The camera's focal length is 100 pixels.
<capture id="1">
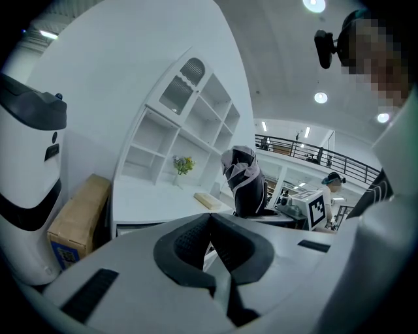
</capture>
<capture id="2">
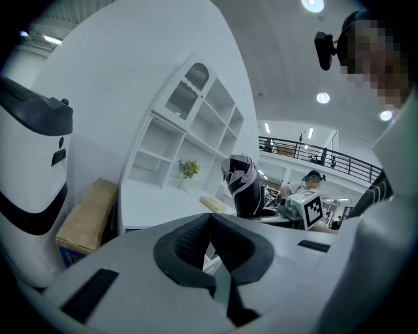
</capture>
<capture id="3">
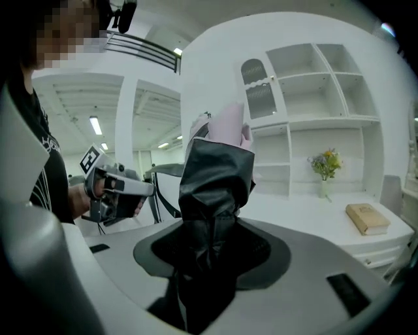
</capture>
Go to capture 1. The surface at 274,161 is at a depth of 446.7 cm.
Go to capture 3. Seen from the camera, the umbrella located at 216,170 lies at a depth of 8.7 cm.
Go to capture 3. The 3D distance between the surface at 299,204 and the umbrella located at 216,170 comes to 75.0 cm.
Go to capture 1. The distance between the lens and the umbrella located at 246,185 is 17.6 cm.
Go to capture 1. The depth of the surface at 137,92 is 59.1 cm.
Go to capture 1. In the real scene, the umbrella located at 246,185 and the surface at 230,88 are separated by 176.5 cm, point to point.
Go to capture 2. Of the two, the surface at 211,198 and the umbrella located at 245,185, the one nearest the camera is the umbrella located at 245,185.
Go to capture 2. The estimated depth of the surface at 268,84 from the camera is 362.3 cm.
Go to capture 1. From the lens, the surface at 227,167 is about 20.7 cm away.
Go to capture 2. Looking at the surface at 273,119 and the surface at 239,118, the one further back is the surface at 273,119.
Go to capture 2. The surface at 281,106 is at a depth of 409.8 cm.
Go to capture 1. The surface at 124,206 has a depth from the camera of 35.5 cm.
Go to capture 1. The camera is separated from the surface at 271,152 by 462.6 cm.
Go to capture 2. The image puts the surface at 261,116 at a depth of 500.1 cm.
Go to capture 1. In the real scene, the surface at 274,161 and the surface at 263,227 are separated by 546.8 cm, point to point.
